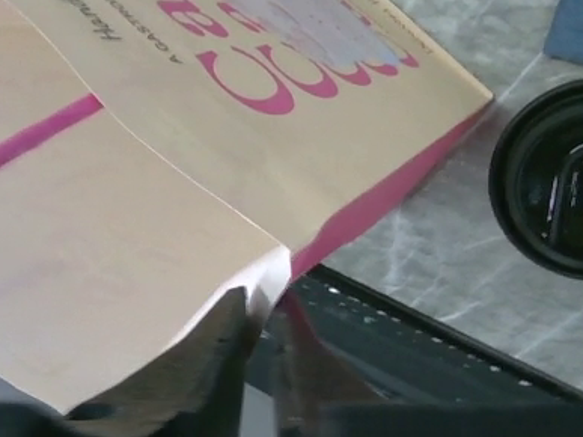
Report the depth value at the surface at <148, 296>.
22.2cm.
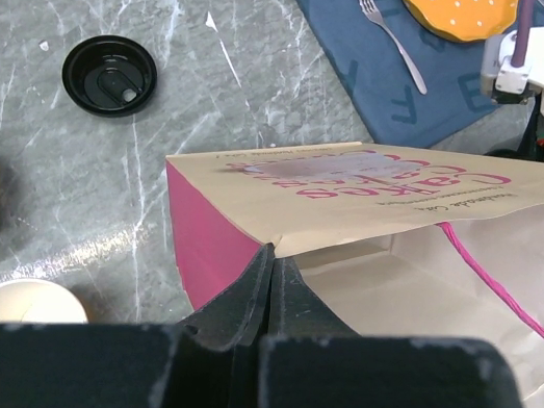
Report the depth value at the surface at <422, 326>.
27.4cm.
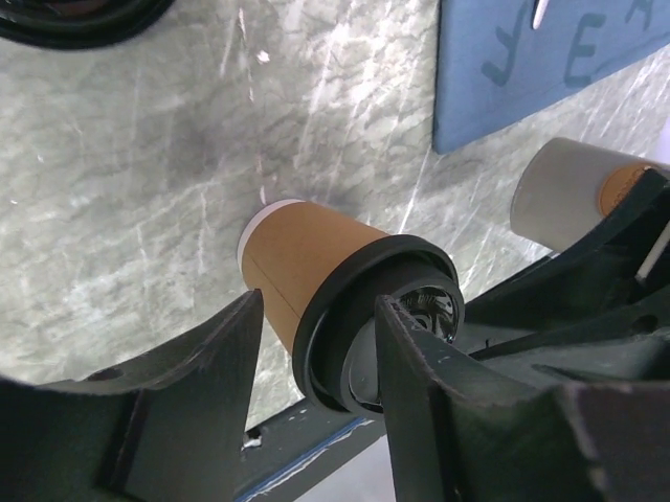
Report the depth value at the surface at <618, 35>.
36.3cm.
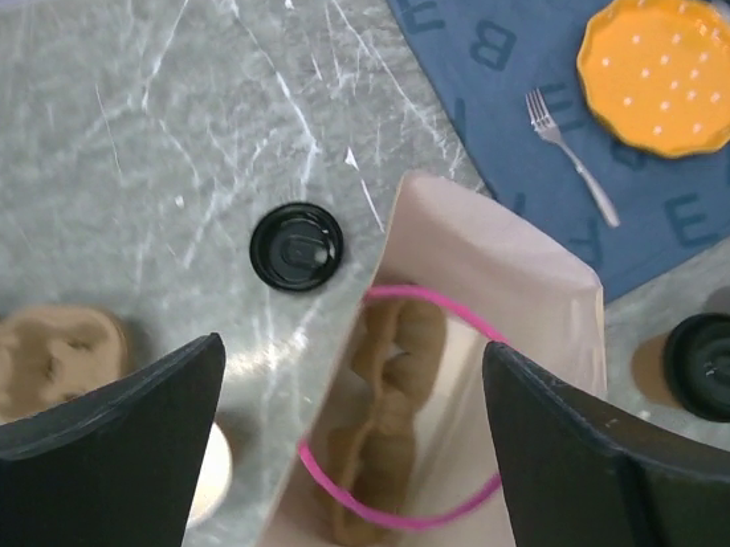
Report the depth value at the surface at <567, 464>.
8.3cm.
